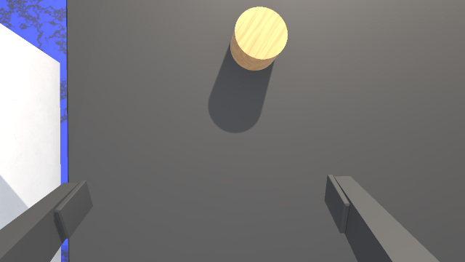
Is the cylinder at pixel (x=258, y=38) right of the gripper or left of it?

Right

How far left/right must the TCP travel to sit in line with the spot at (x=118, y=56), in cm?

10.5 cm to the left

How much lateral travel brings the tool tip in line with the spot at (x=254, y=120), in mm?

30 mm to the right

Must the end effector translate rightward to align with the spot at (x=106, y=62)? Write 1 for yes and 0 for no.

0

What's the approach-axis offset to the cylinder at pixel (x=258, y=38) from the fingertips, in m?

Approximately 0.194 m

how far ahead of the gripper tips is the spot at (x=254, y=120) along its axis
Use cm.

Approximately 19.3 cm

